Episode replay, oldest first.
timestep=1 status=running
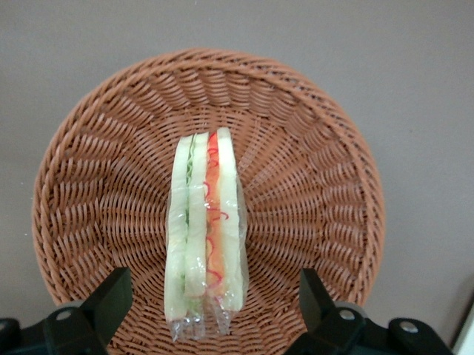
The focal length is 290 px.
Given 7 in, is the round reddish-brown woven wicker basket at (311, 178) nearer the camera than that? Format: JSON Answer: {"answer": false}
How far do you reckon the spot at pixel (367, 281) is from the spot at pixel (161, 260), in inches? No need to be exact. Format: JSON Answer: {"answer_in": 7}
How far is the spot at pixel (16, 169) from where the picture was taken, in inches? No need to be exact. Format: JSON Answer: {"answer_in": 11}
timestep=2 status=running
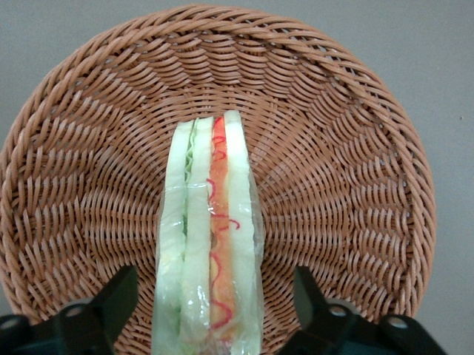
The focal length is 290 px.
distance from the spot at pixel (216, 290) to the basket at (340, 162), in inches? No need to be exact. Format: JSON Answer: {"answer_in": 6}
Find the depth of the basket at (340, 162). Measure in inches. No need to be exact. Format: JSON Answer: {"answer_in": 9}
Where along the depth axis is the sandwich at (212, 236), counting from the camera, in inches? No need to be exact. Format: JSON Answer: {"answer_in": 5}
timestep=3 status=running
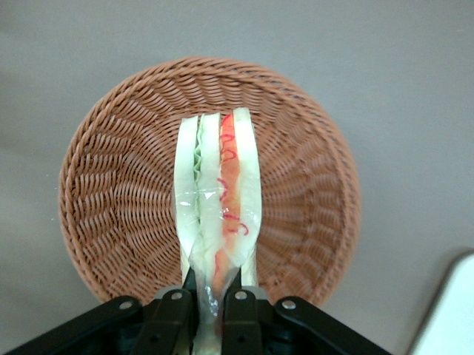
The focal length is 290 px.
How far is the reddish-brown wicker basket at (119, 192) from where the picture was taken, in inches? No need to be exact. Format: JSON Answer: {"answer_in": 13}
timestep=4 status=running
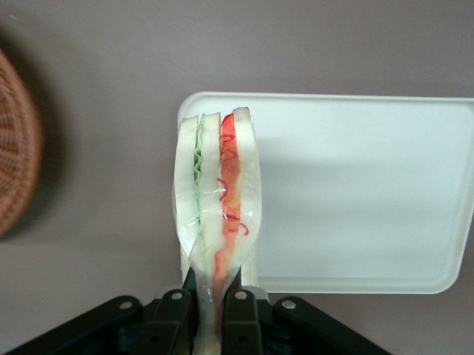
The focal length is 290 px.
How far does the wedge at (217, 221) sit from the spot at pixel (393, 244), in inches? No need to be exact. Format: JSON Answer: {"answer_in": 13}
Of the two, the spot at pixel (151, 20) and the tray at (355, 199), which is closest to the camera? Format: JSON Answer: {"answer": "spot at pixel (151, 20)"}
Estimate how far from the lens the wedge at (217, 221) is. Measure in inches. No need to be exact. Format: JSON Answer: {"answer_in": 6}
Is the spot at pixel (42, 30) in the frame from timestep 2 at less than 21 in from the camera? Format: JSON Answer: {"answer": true}
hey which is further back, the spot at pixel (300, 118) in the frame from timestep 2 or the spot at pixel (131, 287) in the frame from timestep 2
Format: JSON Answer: {"answer": "spot at pixel (300, 118) in the frame from timestep 2"}
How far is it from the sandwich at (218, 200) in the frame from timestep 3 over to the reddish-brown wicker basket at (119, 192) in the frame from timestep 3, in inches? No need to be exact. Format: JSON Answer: {"answer_in": 8}
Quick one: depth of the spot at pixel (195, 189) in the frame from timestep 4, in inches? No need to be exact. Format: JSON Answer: {"answer_in": 6}
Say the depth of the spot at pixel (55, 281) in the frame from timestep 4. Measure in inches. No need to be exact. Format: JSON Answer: {"answer_in": 16}
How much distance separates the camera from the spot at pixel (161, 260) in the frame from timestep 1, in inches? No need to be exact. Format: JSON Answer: {"answer_in": 11}
